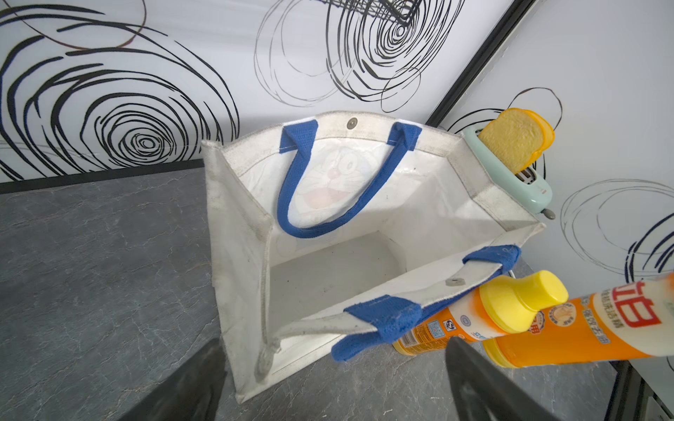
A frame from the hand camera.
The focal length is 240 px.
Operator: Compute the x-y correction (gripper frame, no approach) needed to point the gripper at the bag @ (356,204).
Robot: Right by 3.4 cm and down by 6.5 cm
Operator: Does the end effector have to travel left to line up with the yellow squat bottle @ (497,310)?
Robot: Nope
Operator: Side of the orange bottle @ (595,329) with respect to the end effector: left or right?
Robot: Right
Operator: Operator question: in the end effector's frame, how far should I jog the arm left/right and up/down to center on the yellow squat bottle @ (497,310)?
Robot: Right by 15.7 cm and down by 9.4 cm
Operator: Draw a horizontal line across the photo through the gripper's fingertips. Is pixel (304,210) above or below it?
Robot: Above
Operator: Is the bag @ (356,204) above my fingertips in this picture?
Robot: Yep
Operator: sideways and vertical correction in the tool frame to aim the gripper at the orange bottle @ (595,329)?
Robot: Right by 23.4 cm and down by 9.4 cm
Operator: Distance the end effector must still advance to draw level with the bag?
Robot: ~27.1 cm
